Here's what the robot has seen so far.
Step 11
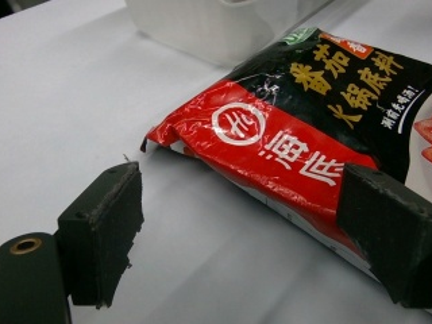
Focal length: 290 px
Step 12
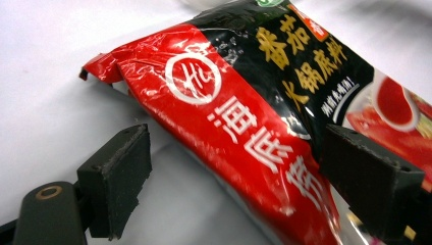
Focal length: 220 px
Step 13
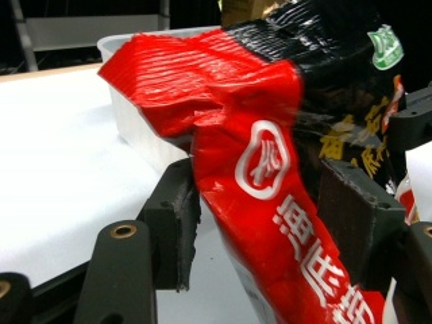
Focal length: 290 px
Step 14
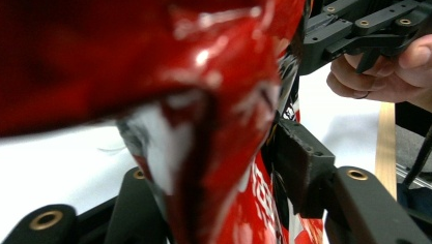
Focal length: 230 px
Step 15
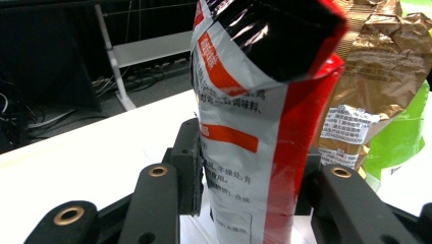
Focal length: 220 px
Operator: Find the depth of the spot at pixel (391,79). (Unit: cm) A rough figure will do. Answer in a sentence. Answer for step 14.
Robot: Along the camera's viewing axis, the spot at pixel (391,79) is 20 centimetres out.
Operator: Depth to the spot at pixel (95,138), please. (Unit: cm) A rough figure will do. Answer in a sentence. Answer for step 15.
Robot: The z-distance from the camera to the spot at pixel (95,138) is 33 centimetres.
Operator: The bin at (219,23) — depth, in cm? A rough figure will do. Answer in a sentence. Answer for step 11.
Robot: Along the camera's viewing axis, the bin at (219,23) is 19 centimetres out.
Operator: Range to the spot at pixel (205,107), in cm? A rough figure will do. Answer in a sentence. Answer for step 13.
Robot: Along the camera's viewing axis, the spot at pixel (205,107) is 9 centimetres out.
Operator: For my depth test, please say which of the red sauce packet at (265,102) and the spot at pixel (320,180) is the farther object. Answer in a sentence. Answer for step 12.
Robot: Of the red sauce packet at (265,102) and the spot at pixel (320,180), the one with the larger depth is the red sauce packet at (265,102).
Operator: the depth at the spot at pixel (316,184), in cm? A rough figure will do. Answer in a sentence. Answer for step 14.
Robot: The camera depth at the spot at pixel (316,184) is 7 centimetres.
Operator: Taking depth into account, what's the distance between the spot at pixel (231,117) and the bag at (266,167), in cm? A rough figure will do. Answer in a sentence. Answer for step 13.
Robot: The spot at pixel (231,117) and the bag at (266,167) sit about 2 centimetres from each other.
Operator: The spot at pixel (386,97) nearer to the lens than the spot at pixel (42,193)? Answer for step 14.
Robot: no
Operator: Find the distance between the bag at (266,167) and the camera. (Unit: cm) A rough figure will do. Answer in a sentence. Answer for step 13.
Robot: The depth of the bag at (266,167) is 9 centimetres.
